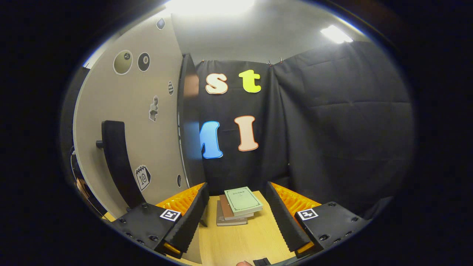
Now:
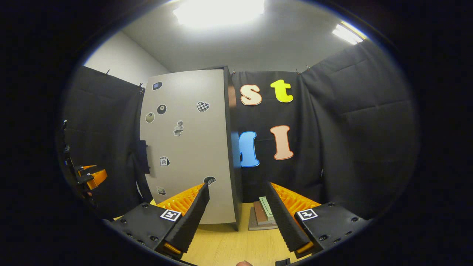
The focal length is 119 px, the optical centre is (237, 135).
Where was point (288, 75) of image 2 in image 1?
[259, 66]
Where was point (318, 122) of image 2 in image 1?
[286, 113]
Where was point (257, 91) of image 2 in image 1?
[224, 80]
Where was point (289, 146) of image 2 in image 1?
[253, 137]
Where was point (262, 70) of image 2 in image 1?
[233, 60]
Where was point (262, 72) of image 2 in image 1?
[232, 62]
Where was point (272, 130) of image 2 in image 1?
[236, 120]
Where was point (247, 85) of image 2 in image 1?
[214, 74]
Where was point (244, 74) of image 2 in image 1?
[213, 63]
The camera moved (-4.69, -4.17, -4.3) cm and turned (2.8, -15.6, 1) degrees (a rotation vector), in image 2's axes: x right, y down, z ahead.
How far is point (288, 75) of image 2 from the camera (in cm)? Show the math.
Match in image 1: (259, 66)
Lens distortion: too large to triangulate
Depth by eye ≈ 94.9 cm
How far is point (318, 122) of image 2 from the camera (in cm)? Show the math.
Match in image 1: (286, 113)
Lens distortion: too large to triangulate
Depth by eye ≈ 77.3 cm
